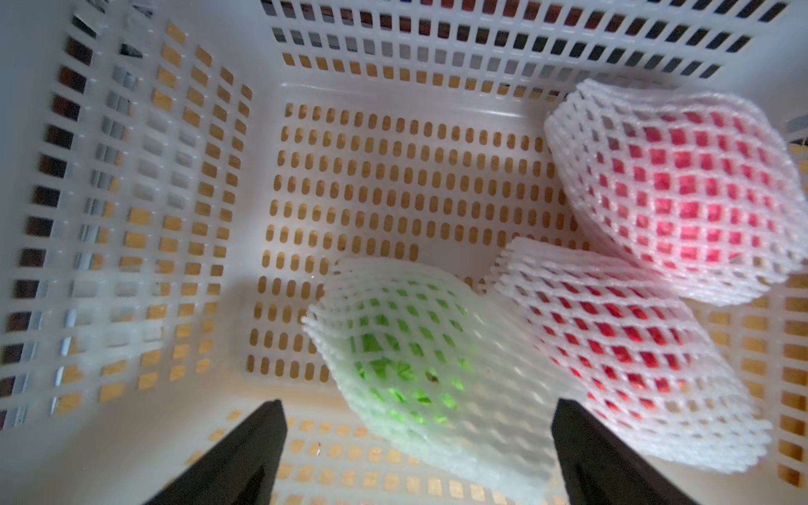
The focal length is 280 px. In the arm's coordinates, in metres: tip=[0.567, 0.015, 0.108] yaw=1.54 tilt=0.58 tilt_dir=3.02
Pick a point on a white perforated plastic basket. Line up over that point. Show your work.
White perforated plastic basket: at (237, 142)
Where the gripper would land: (411, 395)
Error right in the picture ≈ -0.106 m
Error up in the picture ≈ 0.125 m
Picture right, in the arm's axes = (cos(yaw), sin(yaw)) = (cos(1.54), sin(1.54)) = (0.031, 1.000)
Picture up, in the arm's axes = (-sin(yaw), cos(yaw)) = (-1.000, 0.031)
Move = error right × picture right + error up × picture up = -0.106 × (0.031, 1.000) + 0.125 × (-1.000, 0.031) = (-0.128, -0.102) m
New position = tip + move = (0.567, 0.015) + (-0.128, -0.102) = (0.439, -0.087) m
Length of the move = √((-0.128)² + (-0.102)²) = 0.164 m
Lined up before moving (within 0.02 m)? 0.164 ≥ 0.02, so no
